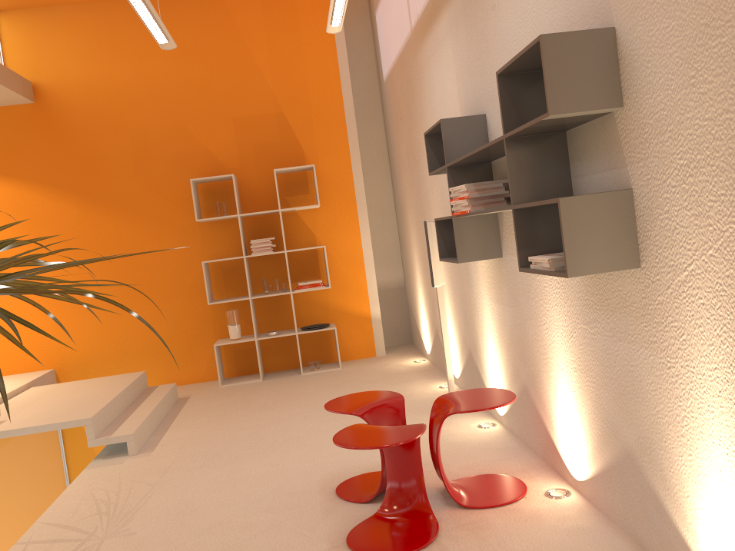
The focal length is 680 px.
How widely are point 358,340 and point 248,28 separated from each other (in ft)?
10.9

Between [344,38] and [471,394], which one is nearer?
[471,394]

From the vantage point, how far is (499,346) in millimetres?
4063

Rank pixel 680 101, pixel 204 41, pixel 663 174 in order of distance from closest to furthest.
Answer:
pixel 680 101 → pixel 663 174 → pixel 204 41

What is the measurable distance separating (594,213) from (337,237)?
487 cm

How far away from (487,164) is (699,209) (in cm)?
190

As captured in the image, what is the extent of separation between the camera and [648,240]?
2.18 m

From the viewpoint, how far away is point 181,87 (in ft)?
22.1

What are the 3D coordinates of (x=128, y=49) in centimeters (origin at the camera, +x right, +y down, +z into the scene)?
(-235, -222, 667)

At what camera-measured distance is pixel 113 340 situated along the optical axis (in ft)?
22.3

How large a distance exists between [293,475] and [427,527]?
1.12m

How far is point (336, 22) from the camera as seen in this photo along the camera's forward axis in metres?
4.88

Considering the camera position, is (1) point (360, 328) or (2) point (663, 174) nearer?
(2) point (663, 174)

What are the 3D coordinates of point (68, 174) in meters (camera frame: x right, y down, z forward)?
(-2.93, -0.99, 6.67)

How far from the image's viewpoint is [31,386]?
6159 mm

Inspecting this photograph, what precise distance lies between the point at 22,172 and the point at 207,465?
4031mm

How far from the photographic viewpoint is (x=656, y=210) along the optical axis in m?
2.11

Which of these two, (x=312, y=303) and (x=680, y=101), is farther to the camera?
(x=312, y=303)

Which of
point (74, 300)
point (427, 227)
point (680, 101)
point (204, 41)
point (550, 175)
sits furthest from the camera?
point (204, 41)

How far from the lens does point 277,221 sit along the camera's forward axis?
22.7 ft

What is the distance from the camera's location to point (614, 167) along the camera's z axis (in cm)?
233

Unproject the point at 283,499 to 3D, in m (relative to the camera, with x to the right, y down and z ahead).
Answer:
(-0.43, 1.14, 3.48)

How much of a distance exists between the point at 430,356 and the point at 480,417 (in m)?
1.99
